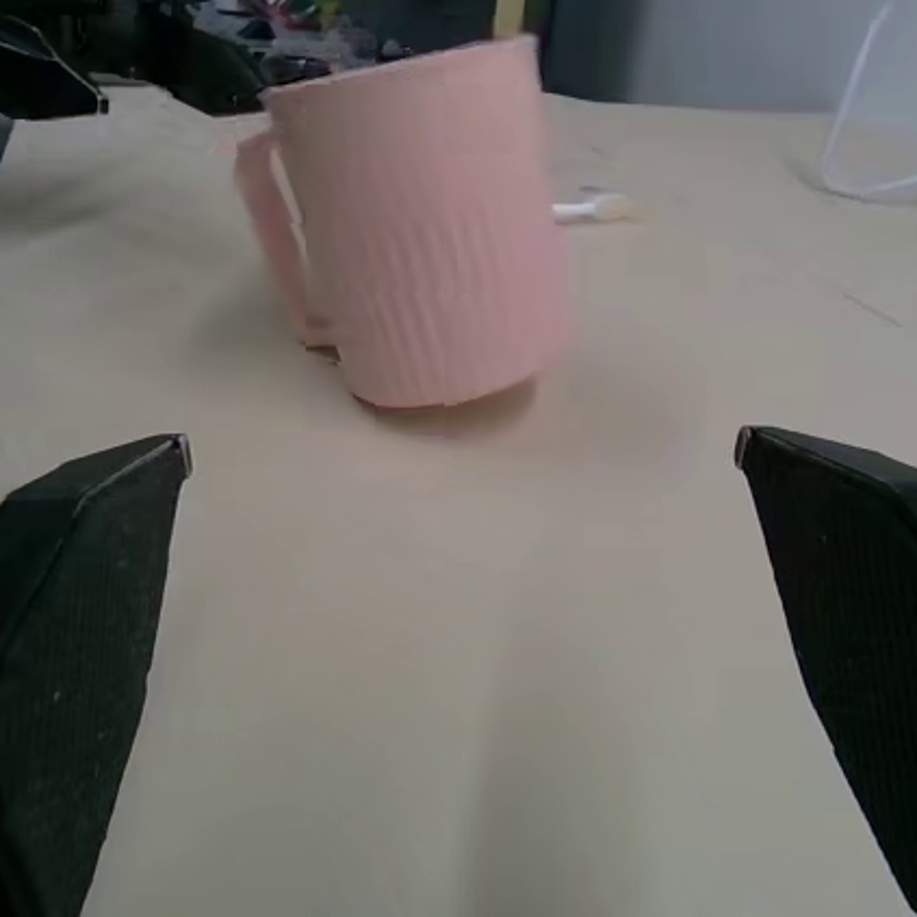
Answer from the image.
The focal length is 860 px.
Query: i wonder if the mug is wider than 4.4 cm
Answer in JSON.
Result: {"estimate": true}
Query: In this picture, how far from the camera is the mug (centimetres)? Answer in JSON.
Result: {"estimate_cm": 23.9}
